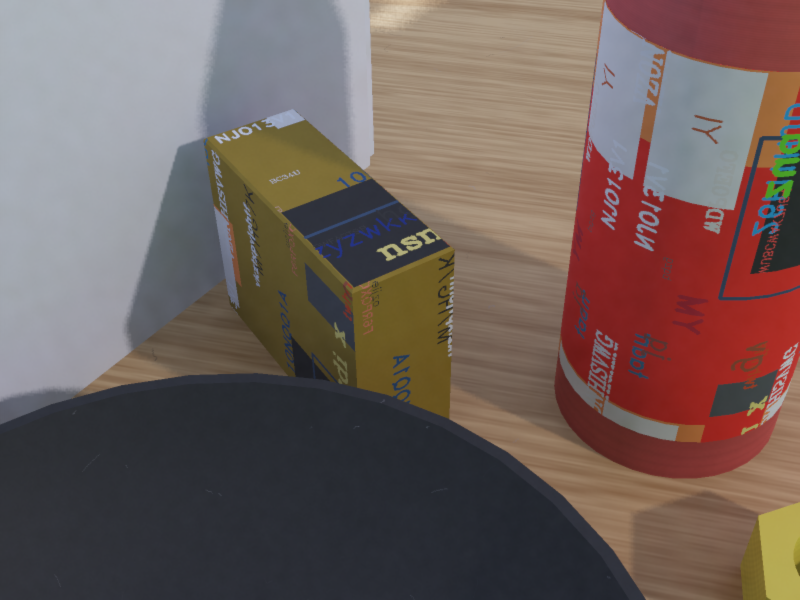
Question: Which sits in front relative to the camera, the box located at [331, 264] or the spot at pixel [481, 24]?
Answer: The box located at [331, 264].

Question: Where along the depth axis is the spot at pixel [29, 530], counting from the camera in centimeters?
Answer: Roughly 23.3 cm.

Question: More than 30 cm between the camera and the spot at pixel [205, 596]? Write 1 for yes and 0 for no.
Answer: 0

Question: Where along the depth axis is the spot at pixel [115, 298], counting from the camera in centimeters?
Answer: Roughly 29.7 cm.

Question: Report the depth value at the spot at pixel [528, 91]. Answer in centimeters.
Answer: Roughly 43.1 cm.

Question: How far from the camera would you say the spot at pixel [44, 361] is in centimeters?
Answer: Roughly 28.3 cm.

